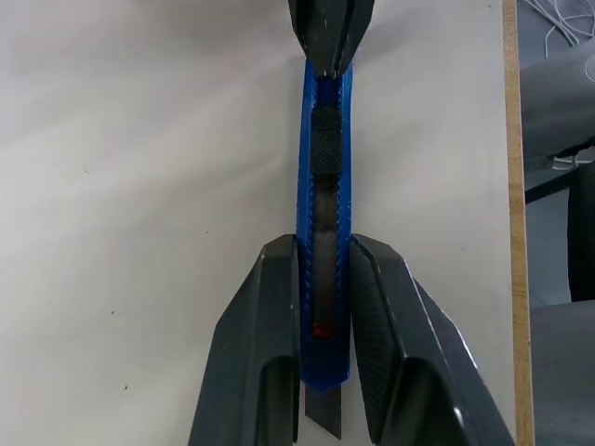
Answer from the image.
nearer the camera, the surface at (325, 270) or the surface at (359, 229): The surface at (325, 270).
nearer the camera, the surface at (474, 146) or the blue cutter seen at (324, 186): The blue cutter seen at (324, 186).
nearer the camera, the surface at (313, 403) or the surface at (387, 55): The surface at (313, 403).
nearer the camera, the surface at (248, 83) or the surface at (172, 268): The surface at (172, 268).
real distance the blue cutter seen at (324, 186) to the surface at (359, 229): 0.021 metres.
